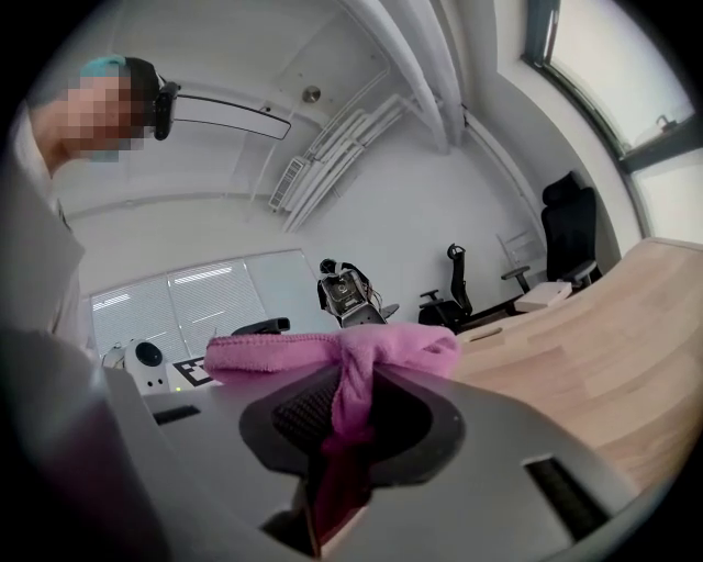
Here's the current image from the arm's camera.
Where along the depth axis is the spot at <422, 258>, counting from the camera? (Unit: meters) 2.003
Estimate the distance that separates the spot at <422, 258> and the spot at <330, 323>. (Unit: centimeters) 178.4
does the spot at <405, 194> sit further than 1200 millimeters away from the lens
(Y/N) Y.
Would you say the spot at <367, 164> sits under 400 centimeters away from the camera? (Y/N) Y.
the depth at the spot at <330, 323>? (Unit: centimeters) 275.1
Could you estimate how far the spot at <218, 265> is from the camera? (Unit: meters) 1.888
